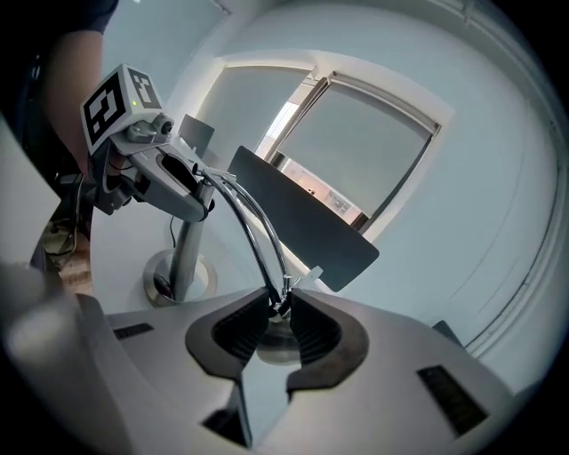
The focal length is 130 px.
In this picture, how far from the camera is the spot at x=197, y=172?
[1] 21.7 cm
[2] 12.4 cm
[2]
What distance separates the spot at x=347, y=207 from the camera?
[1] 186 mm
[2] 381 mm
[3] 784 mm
[3]
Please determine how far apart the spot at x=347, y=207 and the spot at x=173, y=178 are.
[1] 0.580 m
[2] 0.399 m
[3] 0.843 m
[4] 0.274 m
[3]
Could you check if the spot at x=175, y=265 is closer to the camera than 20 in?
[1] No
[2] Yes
[2]
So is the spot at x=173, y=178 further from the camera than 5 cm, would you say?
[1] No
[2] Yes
[2]
